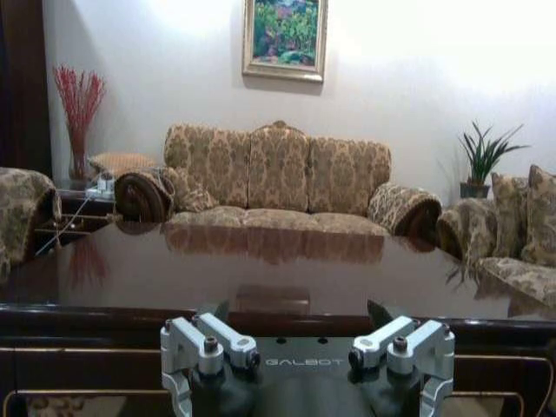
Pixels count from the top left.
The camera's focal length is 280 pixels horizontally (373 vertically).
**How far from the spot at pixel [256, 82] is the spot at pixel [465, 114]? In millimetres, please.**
A string stretched from the spot at pixel [465, 114] to the spot at pixel [256, 82] would measure 2133 millimetres.

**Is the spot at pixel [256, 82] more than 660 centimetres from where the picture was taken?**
No

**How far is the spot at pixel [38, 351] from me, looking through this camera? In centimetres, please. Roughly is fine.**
Seen from the camera, the spot at pixel [38, 351] lies at a depth of 76 centimetres.

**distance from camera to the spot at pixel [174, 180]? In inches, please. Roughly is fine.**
Seen from the camera, the spot at pixel [174, 180] lies at a depth of 82 inches.

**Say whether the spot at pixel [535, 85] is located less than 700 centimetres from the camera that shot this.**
Yes

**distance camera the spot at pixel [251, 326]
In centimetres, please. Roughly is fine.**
The distance from the camera to the spot at pixel [251, 326] is 77 centimetres.

